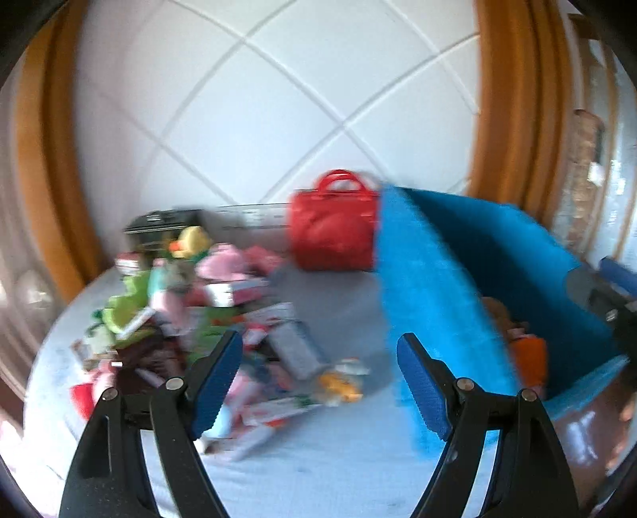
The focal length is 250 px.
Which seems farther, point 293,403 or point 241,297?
point 241,297

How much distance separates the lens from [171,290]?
1.567 ft

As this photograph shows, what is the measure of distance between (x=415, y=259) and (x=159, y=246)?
74.6 cm

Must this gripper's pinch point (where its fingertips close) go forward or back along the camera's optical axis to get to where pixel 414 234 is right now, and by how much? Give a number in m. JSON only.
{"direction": "forward", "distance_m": 0.220}

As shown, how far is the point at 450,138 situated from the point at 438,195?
0.921 feet

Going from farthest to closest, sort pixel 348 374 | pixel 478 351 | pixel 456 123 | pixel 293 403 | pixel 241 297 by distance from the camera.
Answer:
pixel 456 123
pixel 241 297
pixel 348 374
pixel 293 403
pixel 478 351

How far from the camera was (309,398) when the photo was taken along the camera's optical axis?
1.301 ft

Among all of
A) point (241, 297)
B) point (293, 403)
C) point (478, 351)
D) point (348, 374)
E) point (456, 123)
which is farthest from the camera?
point (456, 123)

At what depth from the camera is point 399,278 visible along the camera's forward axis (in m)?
0.40

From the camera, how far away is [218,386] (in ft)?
0.27

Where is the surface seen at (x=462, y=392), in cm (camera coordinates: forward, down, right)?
(6.5, 4.2, 4.9)

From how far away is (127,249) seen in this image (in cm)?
79.4

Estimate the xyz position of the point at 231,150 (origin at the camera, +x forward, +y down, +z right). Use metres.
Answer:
(0.652, -0.362, -0.268)

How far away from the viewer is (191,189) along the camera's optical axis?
2.316 feet

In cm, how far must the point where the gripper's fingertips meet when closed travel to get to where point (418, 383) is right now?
6.2

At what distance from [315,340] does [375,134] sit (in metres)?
0.60

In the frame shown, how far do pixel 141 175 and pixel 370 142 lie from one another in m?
0.78

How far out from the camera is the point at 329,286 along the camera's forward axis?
2.290ft

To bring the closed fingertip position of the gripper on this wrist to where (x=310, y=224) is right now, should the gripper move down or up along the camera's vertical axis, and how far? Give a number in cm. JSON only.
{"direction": "up", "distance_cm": 15.1}

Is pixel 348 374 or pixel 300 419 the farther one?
pixel 348 374

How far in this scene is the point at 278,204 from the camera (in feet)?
2.49

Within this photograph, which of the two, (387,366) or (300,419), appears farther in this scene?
(387,366)

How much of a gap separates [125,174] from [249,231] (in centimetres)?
54.1

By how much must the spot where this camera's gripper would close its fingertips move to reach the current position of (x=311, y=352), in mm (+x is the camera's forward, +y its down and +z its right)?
(350, 135, -14)

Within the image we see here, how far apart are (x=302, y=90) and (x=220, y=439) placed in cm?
84.5

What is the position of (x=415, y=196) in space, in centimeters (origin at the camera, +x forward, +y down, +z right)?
(57.2, -18.3, 24.5)

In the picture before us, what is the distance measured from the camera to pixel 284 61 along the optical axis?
0.51 metres
